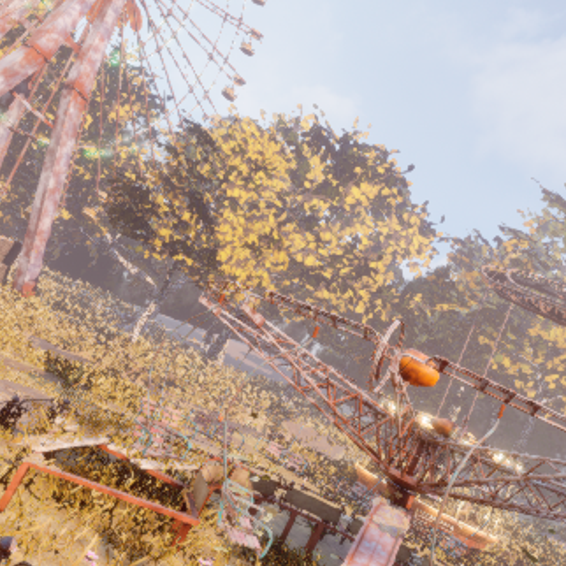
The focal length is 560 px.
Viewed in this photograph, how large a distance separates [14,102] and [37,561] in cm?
4492

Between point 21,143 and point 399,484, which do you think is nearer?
point 399,484

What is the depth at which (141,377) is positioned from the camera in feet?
129

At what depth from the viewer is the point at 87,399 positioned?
18816 millimetres

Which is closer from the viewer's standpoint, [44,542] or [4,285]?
[44,542]

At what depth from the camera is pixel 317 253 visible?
58.6m

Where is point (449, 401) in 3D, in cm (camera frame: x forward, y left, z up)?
(7200, -2146, -1478)

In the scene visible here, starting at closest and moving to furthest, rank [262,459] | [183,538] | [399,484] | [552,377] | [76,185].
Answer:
[183,538]
[399,484]
[262,459]
[552,377]
[76,185]

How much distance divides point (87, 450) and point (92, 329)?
127 ft

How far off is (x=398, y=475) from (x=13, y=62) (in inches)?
1460

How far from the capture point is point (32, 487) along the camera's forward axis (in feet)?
29.5

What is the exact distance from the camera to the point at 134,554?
8.61m

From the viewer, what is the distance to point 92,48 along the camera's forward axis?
4154cm

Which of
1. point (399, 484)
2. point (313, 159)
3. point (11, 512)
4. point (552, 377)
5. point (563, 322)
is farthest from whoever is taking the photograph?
point (552, 377)

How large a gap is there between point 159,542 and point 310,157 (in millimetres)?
47077

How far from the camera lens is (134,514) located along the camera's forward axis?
30.7 feet

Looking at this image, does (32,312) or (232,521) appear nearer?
(232,521)

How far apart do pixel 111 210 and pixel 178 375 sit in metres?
13.6

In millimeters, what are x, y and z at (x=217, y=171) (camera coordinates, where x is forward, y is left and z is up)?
(41155, 4690, 8383)

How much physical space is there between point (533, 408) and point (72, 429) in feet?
25.6

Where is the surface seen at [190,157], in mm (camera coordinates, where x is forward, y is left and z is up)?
(41393, 6653, 9461)

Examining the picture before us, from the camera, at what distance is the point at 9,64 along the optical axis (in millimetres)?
36353

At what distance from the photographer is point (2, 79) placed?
118 feet
